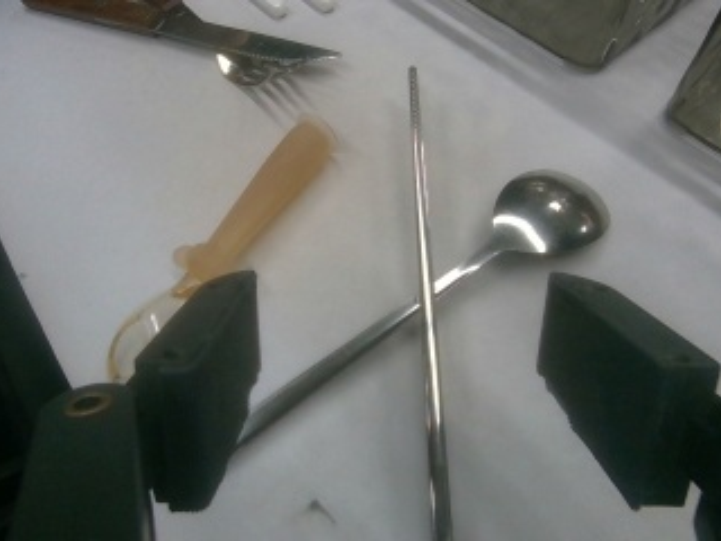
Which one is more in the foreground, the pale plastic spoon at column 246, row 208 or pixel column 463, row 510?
Pixel column 463, row 510.
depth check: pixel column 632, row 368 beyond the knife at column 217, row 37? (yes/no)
No.
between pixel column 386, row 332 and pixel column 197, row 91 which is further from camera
Pixel column 197, row 91.
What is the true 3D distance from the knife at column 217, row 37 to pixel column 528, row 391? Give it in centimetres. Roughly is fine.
22 cm.
